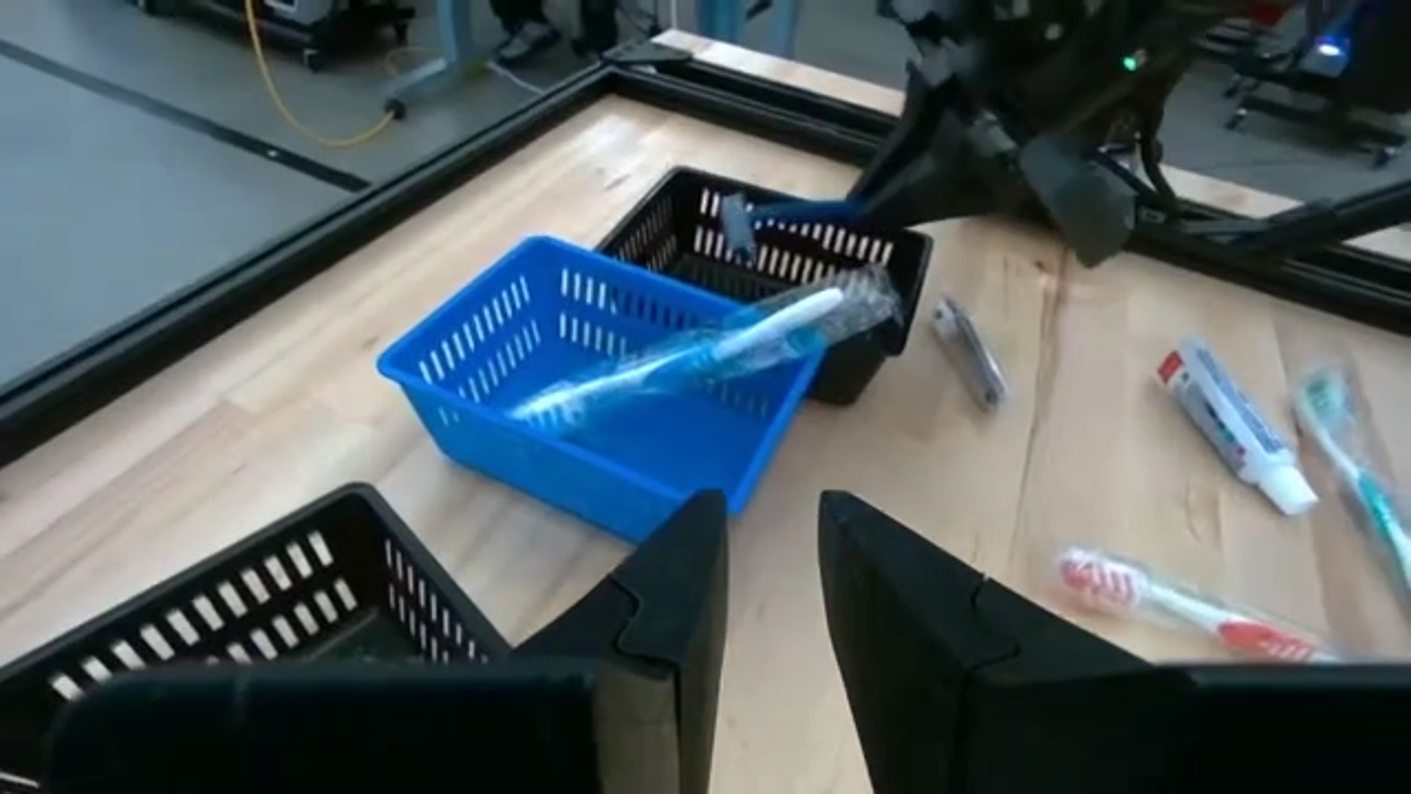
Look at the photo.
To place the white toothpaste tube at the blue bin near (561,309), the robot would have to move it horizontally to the left in the image.
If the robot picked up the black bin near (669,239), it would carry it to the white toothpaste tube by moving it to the right in the frame.
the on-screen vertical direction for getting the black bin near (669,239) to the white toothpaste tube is down
